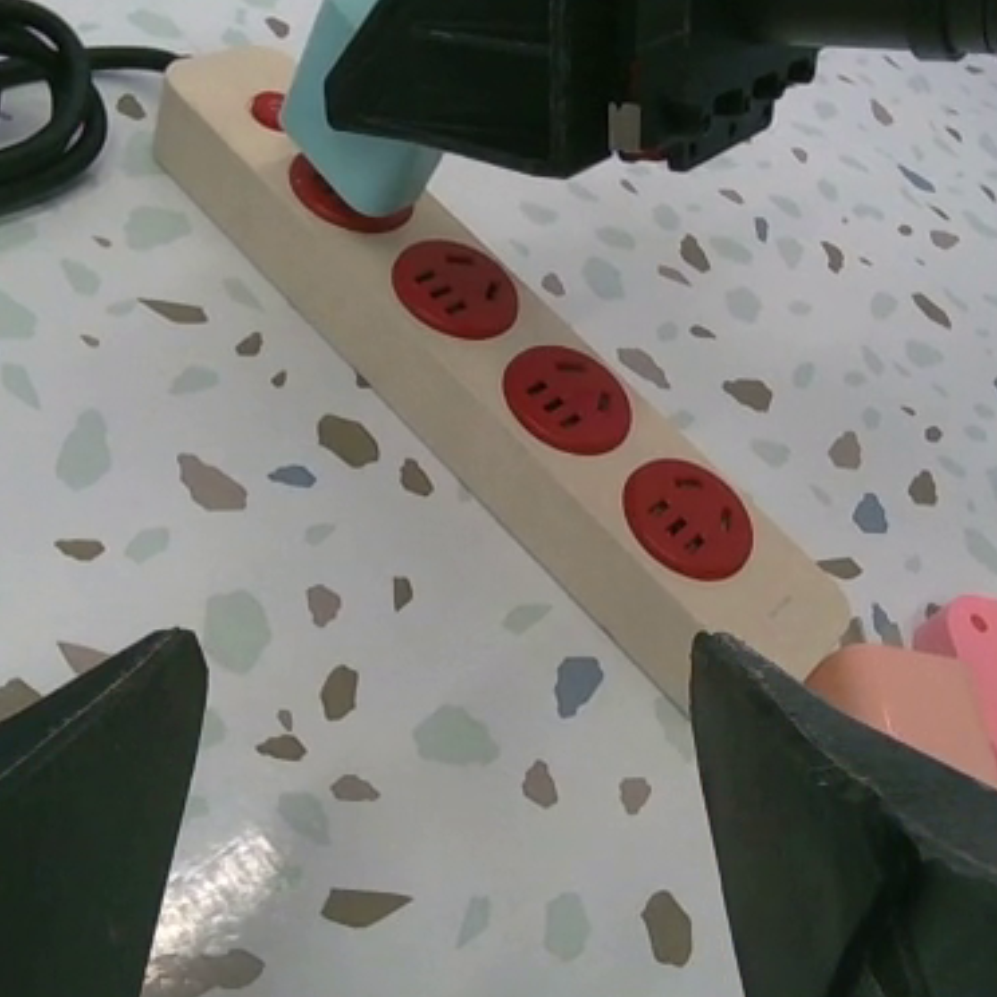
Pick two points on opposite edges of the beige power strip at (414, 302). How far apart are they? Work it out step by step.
Actual span ~ 23.8 cm
Edge pixels: (176, 64), (775, 663)
Span in the image = sqrt((775 - 176)**2 + (663 - 64)**2) = 847 px
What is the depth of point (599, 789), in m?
0.248
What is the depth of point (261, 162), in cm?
29.4
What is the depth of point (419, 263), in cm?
29.0
